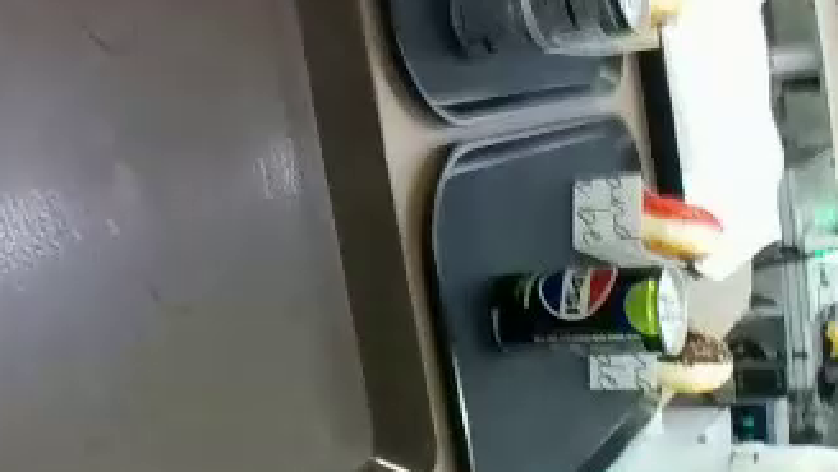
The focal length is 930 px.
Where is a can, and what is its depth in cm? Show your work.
Position in the image: (609, 307)
Opposite edges: (491, 304), (685, 312)
Size in the image = sqrt((685 - 491)^2 + (312 - 304)^2) = 194 px
True size: about 11.9 cm
Distance from the camera = focal length * true size / size in the image = 930 * 11.9 / 194 = 57.0 cm
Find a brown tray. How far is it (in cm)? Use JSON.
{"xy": [116, 338], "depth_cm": 33.3}
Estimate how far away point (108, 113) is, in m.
0.330
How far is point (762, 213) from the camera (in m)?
1.046
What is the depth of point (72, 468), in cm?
31.4
